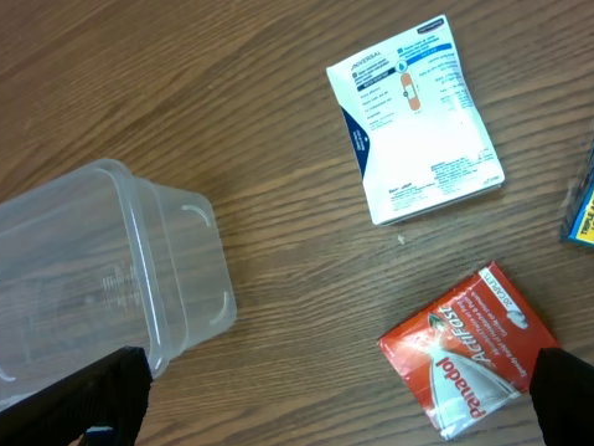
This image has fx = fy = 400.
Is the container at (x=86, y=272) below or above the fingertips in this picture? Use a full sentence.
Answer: In the picture, the container at (x=86, y=272) is above the fingertips.
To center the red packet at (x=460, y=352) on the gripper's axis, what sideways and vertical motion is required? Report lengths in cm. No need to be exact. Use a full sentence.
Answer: The in-plane displacement from the gripper axis to the red packet at (x=460, y=352) amounts to 7 cm right and 10 cm down.
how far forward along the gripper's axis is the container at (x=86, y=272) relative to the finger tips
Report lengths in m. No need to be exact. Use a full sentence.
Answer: The along-axis distance from the fingertips to the container at (x=86, y=272) works out to 0.24 m.
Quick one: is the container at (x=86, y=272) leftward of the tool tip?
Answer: yes
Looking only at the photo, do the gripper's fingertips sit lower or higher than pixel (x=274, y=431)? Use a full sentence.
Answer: In the photo, the gripper's fingertips appear higher than pixel (x=274, y=431).
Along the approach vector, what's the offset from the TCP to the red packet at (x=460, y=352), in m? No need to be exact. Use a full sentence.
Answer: Along where the gripper points, the separation between its tips and the red packet at (x=460, y=352) is 0.11 m.
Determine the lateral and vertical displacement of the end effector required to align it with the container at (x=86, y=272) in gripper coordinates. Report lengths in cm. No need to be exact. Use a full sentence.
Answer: The in-plane displacement from the gripper axis to the container at (x=86, y=272) amounts to 23 cm left and 12 cm down.
